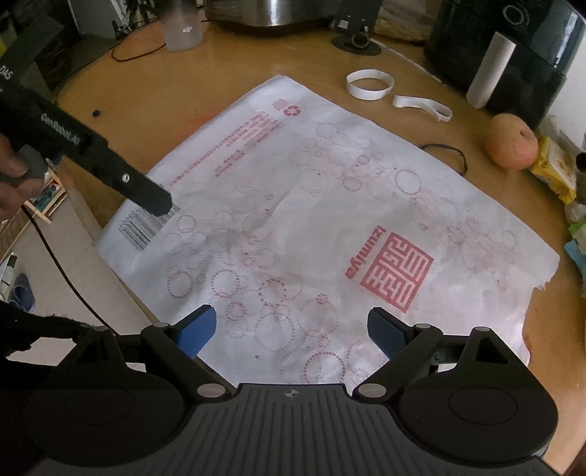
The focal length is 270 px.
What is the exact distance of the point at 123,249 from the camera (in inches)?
8.19

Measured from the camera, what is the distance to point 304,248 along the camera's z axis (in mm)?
209

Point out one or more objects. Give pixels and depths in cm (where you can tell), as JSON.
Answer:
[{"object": "white shopping bag", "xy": [311, 220], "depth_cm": 22.0}, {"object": "black air fryer", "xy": [516, 56]}, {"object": "black hair tie", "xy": [447, 154]}, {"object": "apple", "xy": [513, 141], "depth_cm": 22.3}, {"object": "white paper ring", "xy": [370, 84]}, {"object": "white strip", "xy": [421, 106], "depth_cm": 29.4}]

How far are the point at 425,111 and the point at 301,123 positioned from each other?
0.171 m

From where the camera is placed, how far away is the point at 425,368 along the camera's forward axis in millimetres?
67

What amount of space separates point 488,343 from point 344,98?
312 mm

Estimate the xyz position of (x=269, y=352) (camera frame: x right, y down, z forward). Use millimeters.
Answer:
(-14, 74, 176)

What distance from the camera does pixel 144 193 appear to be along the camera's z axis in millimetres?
176

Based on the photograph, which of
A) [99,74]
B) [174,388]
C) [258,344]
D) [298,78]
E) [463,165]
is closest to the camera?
[174,388]

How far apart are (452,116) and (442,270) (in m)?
0.240

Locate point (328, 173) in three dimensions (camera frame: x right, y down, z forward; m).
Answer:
(0.035, -0.065, 0.241)

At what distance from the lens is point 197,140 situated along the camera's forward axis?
0.857ft

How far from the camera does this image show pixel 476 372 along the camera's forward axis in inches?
2.11

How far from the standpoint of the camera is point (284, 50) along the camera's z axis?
0.358 meters

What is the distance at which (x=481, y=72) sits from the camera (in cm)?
22.4

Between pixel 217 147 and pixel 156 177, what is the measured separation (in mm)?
68

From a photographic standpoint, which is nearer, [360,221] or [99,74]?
[360,221]

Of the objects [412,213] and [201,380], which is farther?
[412,213]
